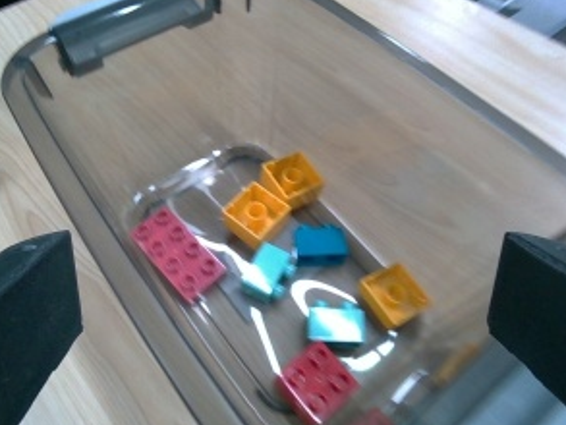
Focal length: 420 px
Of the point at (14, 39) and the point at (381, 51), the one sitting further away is the point at (14, 39).
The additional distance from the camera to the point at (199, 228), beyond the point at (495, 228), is 8.6 cm.
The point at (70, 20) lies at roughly 21.1 cm from the camera.
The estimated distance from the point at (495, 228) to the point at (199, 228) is 17.9 cm.
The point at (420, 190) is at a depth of 23.3 cm.
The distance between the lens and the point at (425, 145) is 21.5 cm.
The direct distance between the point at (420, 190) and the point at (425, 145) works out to 2.8 cm.
